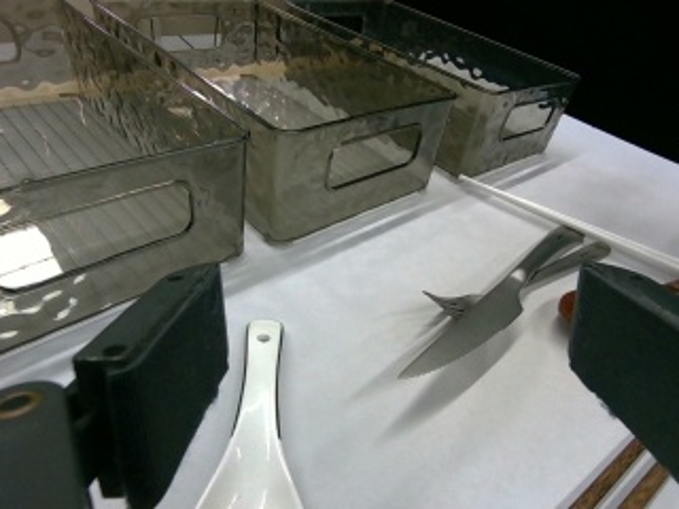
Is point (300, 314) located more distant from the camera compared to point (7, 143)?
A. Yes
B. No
B
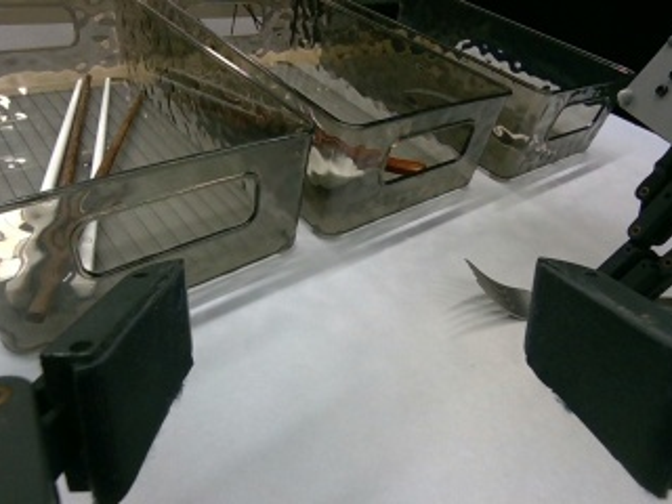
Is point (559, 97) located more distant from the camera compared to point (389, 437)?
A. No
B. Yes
B
